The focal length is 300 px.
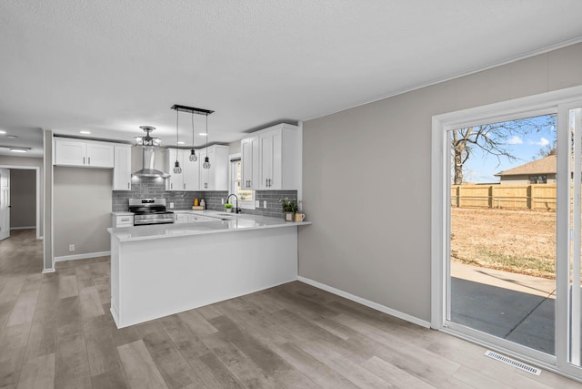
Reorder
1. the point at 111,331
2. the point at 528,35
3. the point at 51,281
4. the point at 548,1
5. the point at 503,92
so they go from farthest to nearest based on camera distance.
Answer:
the point at 51,281
the point at 111,331
the point at 503,92
the point at 528,35
the point at 548,1

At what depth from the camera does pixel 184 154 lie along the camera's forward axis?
6.69 meters

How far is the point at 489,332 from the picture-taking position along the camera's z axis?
8.91ft

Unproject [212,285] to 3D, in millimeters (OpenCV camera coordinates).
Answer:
(-961, 1111, 3674)

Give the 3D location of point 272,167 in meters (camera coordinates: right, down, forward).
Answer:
(-0.28, -0.41, 4.55)

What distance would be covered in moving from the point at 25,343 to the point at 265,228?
260 centimetres

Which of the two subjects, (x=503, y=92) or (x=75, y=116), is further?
(x=75, y=116)

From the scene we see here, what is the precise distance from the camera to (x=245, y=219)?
511 centimetres

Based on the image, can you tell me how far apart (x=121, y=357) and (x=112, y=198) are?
4.68 m

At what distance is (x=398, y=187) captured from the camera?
323cm

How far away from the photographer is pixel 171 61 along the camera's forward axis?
2453mm

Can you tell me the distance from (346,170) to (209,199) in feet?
14.5

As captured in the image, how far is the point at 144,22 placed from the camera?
6.19 feet

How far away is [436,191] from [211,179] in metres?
4.84

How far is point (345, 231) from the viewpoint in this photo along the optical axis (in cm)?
385

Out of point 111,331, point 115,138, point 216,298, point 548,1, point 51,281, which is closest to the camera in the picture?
point 548,1

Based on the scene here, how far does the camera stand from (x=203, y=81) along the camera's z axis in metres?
2.91

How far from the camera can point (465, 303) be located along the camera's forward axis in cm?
314

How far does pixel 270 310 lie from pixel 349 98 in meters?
2.59

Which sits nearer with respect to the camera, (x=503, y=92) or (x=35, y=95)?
(x=503, y=92)

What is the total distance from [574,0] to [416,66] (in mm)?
1030

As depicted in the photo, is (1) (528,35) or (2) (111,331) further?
(2) (111,331)

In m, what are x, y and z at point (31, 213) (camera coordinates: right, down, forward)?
(-8.98, 0.66, 10.40)
